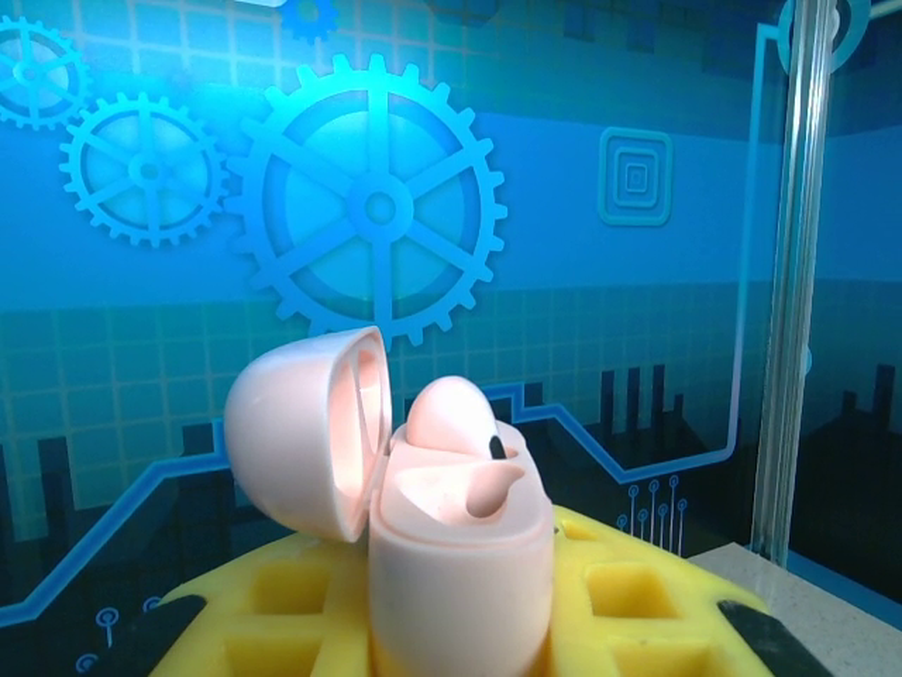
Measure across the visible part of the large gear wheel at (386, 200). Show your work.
Physical size ≈ 27.0 cm
Opposite edges: (243, 182), (504, 215)
Size in the image = √((504 − 243)² + (215 − 182)²) = 263 px
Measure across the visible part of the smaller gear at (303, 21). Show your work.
Physical size ≈ 4.7 cm
Opposite edges: (282, 21), (334, 21)
Size in the image = 334 − 282 = 52 px
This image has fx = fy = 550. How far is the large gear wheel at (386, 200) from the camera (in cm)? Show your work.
Distance = focal length × physical size / size in the image = 550 × 27.0 / 263 = 56.5 cm
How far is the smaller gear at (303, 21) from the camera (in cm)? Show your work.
Distance = focal length × physical size / size in the image = 550 × 4.7 / 52 = 49.7 cm
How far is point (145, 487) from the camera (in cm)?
48.9
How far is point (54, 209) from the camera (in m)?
0.437
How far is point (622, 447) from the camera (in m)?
0.720
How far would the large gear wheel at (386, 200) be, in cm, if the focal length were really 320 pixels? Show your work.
Distance = focal length × physical size / size in the image = 320 × 27.0 / 263 = 32.9 cm
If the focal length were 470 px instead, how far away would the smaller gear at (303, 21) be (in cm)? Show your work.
Distance = focal length × physical size / size in the image = 470 × 4.7 / 52 = 42.5 cm
